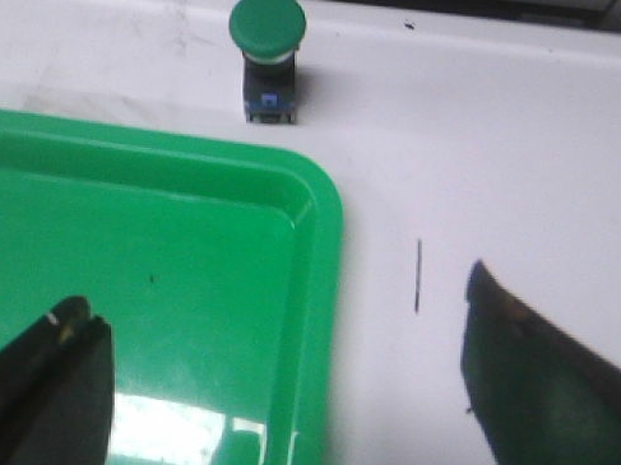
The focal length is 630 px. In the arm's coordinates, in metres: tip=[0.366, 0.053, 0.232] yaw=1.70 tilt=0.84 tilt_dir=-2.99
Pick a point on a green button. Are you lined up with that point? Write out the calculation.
Green button: at (267, 22)
Where the gripper would land if lowered straight down: (299, 429)
Error right in the picture ~ -0.008 m
Error up in the picture ~ 0.179 m
Picture right, in the arm's axes = (cos(yaw), sin(yaw)) = (cos(1.70), sin(1.70)) = (-0.129, 0.992)
Picture up, in the arm's axes = (-sin(yaw), cos(yaw)) = (-0.992, -0.129)
Move = error right * picture right + error up * picture up = -0.008 * (-0.129, 0.992) + 0.179 * (-0.992, -0.129) = (-0.177, -0.031) m
New position = tip + move = (0.366, 0.053) + (-0.177, -0.031) = (0.189, 0.022) m
Distance to move = sqrt((-0.177)**2 + (-0.031)**2) = 0.180 m
Lined up (within 0.02 m)? 0.180 >= 0.02, so no
